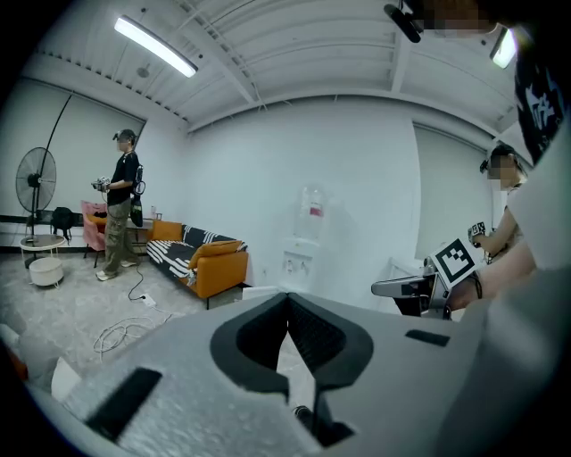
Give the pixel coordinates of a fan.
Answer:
(35, 183)

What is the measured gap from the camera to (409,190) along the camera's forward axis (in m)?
1.05

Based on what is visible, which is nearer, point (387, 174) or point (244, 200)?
point (387, 174)

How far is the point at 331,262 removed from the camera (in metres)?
1.31

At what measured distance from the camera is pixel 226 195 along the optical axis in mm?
1867

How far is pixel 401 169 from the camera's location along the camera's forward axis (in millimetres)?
1076

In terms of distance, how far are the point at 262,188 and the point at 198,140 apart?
7.437 feet

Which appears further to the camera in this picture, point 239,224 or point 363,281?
point 239,224

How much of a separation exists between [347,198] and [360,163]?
41.7cm

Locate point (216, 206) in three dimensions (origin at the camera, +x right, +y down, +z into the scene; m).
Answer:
(-1.081, -0.325, 1.934)

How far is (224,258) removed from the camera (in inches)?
50.82

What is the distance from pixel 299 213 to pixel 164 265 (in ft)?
5.56

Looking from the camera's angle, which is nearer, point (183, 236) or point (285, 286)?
point (285, 286)

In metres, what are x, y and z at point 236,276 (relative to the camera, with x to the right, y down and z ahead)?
(-0.590, 0.584, 1.505)

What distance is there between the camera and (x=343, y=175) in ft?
4.28

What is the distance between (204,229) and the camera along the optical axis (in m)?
2.02

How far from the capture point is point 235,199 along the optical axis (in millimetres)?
1797

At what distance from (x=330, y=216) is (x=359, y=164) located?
0.65 meters
